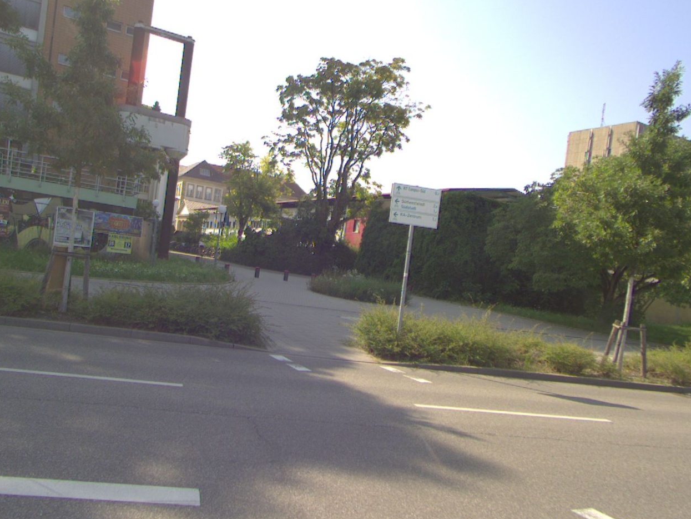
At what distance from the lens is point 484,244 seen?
1226 inches

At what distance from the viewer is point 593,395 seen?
10.3 meters

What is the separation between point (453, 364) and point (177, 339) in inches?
209

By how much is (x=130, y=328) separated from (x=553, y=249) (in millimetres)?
17082

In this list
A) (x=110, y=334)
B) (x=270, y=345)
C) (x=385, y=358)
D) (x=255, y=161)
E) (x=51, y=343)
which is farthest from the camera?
(x=255, y=161)

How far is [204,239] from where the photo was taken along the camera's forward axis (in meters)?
56.9

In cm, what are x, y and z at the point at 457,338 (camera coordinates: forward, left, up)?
(1152, -225, -155)

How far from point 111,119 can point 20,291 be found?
322 cm

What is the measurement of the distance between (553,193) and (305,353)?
18.2 metres

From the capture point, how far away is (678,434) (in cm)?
782

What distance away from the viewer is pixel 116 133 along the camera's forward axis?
8929 millimetres

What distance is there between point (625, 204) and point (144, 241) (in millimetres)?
15562

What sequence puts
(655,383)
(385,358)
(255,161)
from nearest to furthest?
(385,358), (655,383), (255,161)

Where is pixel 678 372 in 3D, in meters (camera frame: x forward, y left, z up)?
(13.08, -7.36, -2.44)

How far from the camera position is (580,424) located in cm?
748

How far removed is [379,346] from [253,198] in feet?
125

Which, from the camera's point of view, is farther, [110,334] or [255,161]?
[255,161]

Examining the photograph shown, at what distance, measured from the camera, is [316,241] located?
43.4 meters

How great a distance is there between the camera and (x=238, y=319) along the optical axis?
9.88m

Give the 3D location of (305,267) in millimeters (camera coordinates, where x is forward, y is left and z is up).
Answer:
(43439, 3243, -602)

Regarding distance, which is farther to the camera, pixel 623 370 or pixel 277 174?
pixel 277 174

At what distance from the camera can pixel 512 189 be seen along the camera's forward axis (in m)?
55.4

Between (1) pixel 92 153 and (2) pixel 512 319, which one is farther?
(2) pixel 512 319
